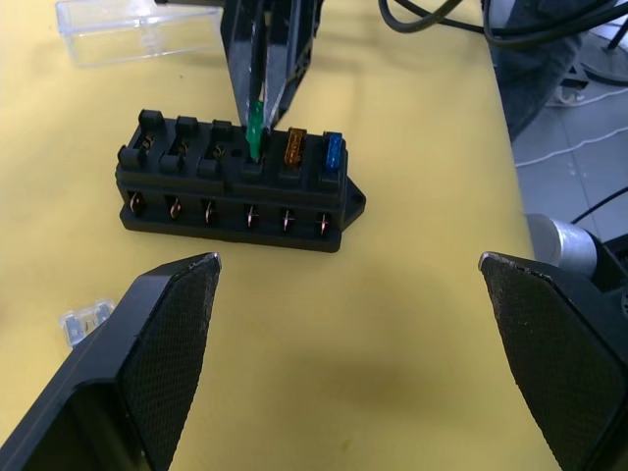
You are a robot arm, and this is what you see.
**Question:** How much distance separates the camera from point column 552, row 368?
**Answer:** 0.072 meters.

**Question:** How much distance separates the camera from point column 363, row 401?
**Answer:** 0.132 meters.

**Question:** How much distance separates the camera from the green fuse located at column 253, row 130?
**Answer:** 0.145 meters.

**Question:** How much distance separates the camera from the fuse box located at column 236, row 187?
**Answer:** 0.150 meters.

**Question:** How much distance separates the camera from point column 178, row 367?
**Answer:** 0.074 meters.

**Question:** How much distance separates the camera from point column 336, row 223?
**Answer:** 0.159 meters.

